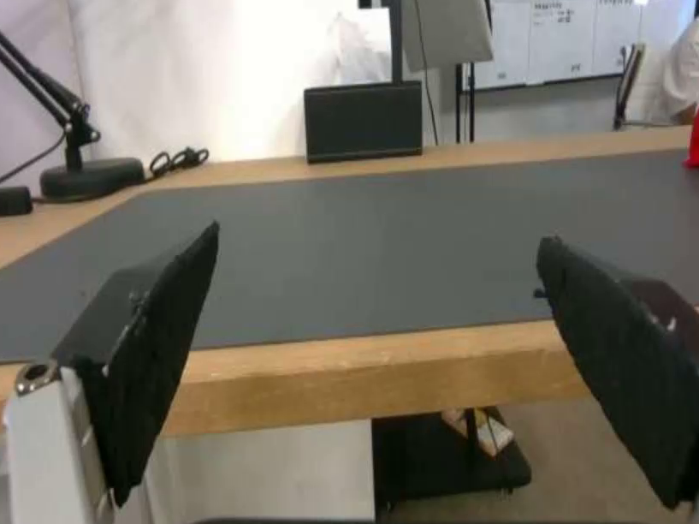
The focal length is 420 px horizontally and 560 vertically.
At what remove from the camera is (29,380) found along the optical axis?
3.01 inches

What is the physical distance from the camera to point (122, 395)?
8.3 centimetres

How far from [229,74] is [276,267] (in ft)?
1.92

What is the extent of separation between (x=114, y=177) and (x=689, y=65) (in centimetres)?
224.8

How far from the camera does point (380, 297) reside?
0.26 meters

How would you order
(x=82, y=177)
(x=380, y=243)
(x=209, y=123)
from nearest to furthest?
(x=380, y=243), (x=82, y=177), (x=209, y=123)

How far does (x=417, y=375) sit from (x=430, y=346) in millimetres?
13

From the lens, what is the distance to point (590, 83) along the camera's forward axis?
2.85 metres

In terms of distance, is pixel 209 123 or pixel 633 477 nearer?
pixel 209 123

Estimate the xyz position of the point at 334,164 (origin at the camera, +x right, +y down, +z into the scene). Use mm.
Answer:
(-27, -124, 704)

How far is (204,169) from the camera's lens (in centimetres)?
74.0

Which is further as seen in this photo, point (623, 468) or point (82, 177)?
point (623, 468)

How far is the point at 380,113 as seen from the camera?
2.310ft

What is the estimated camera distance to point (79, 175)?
1.952 ft

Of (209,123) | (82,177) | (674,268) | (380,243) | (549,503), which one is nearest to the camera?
(674,268)

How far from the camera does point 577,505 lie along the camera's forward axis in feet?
3.72

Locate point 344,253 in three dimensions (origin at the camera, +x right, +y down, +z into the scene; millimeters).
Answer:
(-4, -5, 326)

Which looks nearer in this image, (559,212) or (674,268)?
(674,268)

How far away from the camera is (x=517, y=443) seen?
4.418 feet

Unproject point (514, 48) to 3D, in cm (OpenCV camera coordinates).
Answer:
(107.2, -104.2, 267.5)

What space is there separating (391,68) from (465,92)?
2.11 meters

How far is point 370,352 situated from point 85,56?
833 millimetres

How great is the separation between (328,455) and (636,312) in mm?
1003
